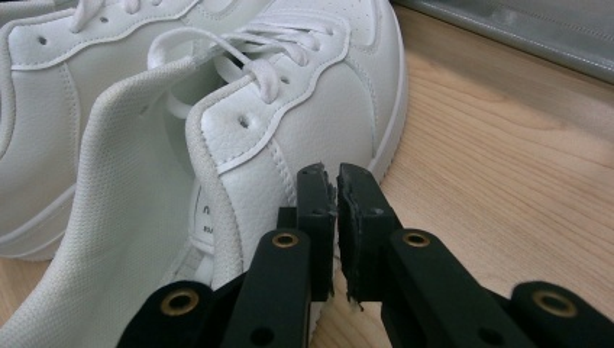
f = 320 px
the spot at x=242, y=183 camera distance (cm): 10
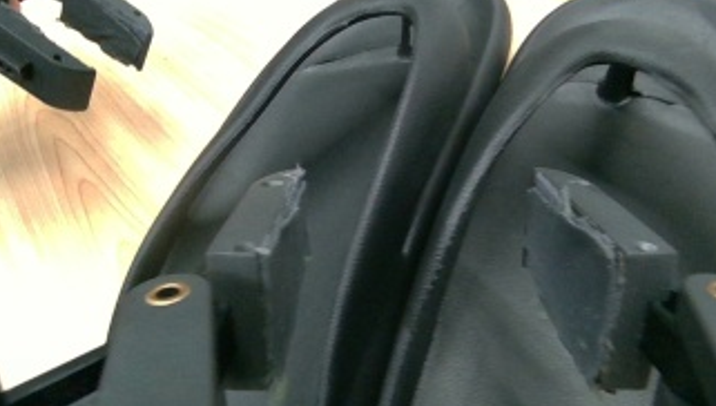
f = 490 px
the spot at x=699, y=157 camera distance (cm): 15
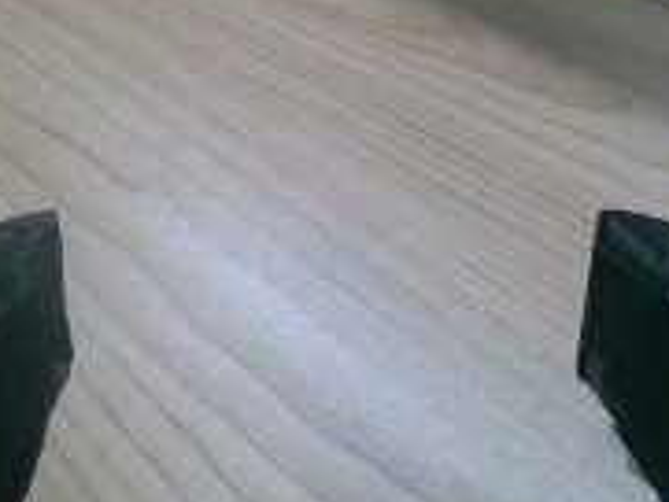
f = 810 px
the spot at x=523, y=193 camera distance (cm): 20
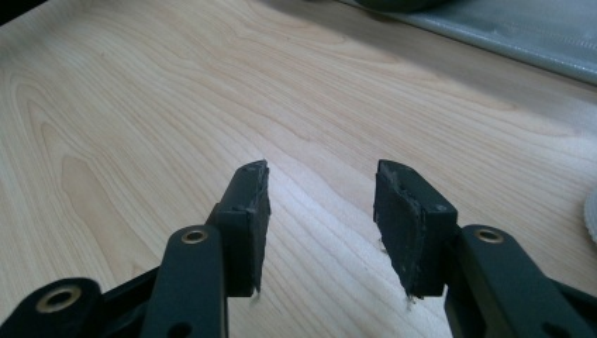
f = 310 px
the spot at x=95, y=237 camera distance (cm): 19
